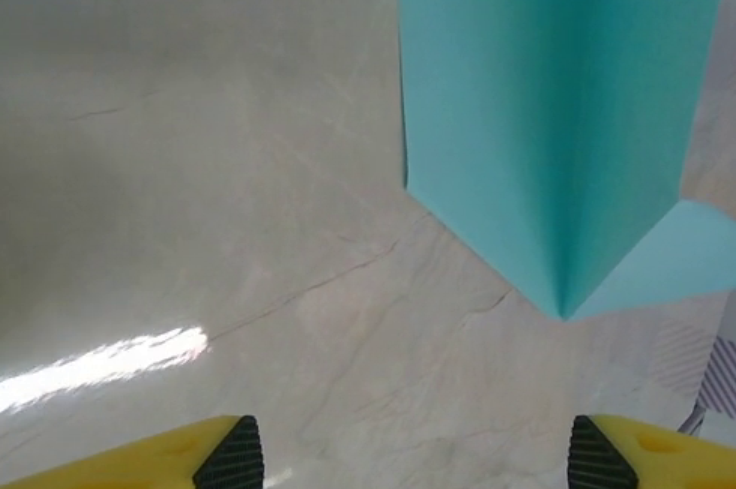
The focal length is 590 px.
Operator: how far in front of the tool tip is the paper at pixel 568,86, along the approach
Reply in plain English.
Robot: The approach-axis offset between the TCP and the paper at pixel 568,86 is 0.147 m.
